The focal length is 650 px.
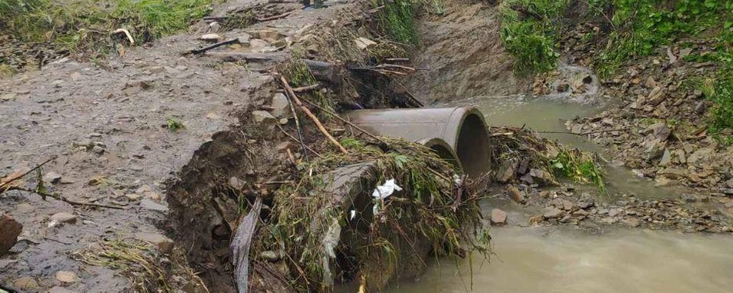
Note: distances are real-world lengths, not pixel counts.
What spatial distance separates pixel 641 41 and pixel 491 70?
200 cm

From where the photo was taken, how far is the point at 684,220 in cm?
532

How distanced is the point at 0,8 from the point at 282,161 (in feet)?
17.9

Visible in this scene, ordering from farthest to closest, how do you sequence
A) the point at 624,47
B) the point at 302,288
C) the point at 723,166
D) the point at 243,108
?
the point at 624,47 → the point at 723,166 → the point at 243,108 → the point at 302,288

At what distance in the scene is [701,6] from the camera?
797 centimetres

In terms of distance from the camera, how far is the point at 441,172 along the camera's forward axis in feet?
15.1

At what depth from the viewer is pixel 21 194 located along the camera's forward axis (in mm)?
3271

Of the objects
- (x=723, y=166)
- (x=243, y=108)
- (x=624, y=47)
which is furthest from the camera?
(x=624, y=47)

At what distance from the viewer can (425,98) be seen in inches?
358

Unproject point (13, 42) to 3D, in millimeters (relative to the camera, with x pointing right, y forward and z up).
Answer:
(-3979, 7340, 1172)

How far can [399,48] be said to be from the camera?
7652 millimetres

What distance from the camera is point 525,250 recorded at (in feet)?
16.3

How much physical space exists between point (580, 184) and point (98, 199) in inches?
177

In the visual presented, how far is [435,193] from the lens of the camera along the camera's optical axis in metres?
4.34

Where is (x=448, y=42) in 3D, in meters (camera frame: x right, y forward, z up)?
(1.20, 9.51, 1.52)

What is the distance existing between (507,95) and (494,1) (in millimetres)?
1780

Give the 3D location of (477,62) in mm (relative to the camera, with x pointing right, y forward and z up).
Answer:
(1604, 9391, 1210)

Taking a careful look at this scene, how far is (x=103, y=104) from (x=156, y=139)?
89cm

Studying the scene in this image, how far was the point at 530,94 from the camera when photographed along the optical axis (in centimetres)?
898

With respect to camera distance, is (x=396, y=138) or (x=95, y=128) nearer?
(x=95, y=128)

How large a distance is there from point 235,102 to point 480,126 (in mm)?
2492

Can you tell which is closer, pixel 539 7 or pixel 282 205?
pixel 282 205
